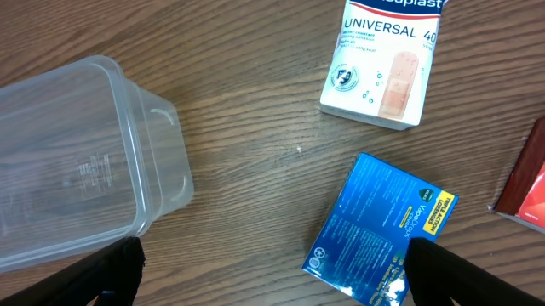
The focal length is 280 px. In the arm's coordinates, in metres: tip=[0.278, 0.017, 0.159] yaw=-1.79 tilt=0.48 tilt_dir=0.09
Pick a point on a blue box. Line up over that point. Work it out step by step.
Blue box: pixel (392, 208)
Spot straight below the gripper: (298, 193)
Gap right in the picture ≈ 0.076 m
Gap up in the picture ≈ -0.007 m
Picture right, in the arm's axes = (cos(yaw), sin(yaw)) = (cos(-1.79), sin(-1.79)) = (-0.217, -0.976)
Picture up, in the arm's axes = (-sin(yaw), cos(yaw)) = (0.976, -0.217)
Move = gap right × picture right + gap up × picture up = 0.076 × (-0.217, -0.976) + (-0.007) × (0.976, -0.217) = (-0.023, -0.073) m
Target = tip + move = (0.278, 0.017) + (-0.023, -0.073) = (0.255, -0.056) m
Distance to move = √((-0.023)² + (-0.073)²) = 0.077 m
Lined up before moving (within 0.02 m)? 0.077 ≥ 0.02, so no
